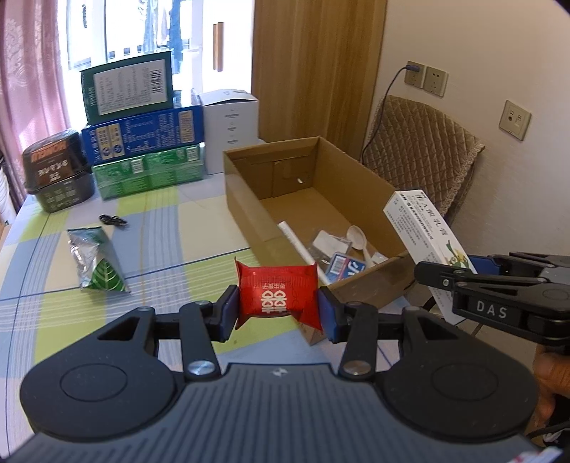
Q: How far is the ointment box at [423, 227] from me, looking through this camera? Answer in centimeters. No need to be exact. Digits only.
A: 20
Q: What is the distance between the camera and the red candy packet at [278, 290]? Answer in centimeters. No need to be exact. Digits only.
A: 14
Q: How much depth separates the white box at [232, 128] from the padded chair at [420, 160]? Answer in centimeters. No need to be exact. Digits only.
A: 15
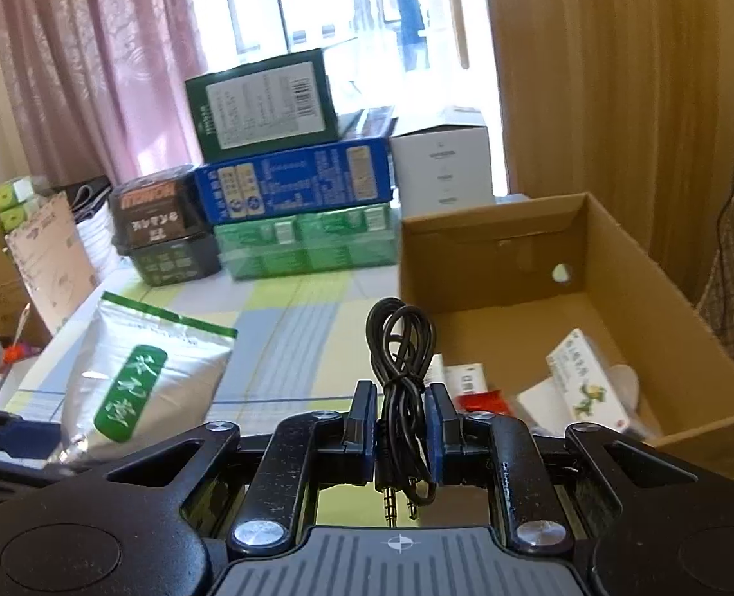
Q: How far is pixel [322, 336] from me, looking through this camera? Answer in centimeters. No need to be exact. Digits only.
A: 58
Q: What is the distance between the camera and pixel [637, 160]? Answer in centimeters. No need to be exact. Digits only.
A: 75
Q: How much depth separates pixel [705, 197] from pixel [139, 42]? Answer in centimeters. No need to be exact. Digits only.
A: 65
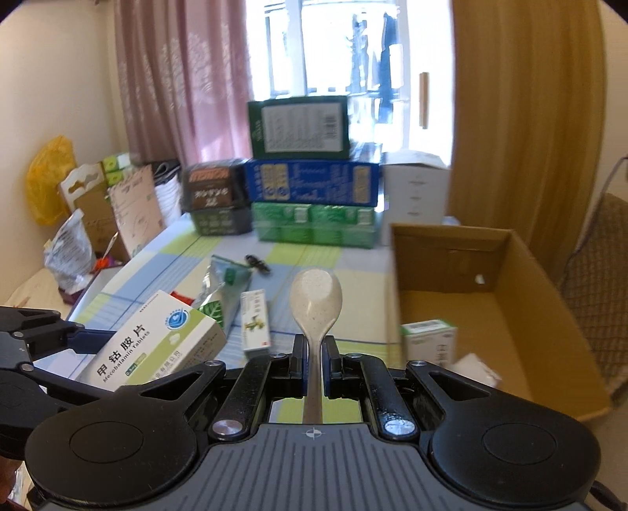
Q: How far is pixel [517, 189] from me, looking through this camera? Answer in centimeters. No need to be exact. Digits only.
A: 63
Q: What is the distance between the camera and the speckled beige spoon at [316, 303]? Answer in centimeters. No need to be exact. Digits only.
A: 16
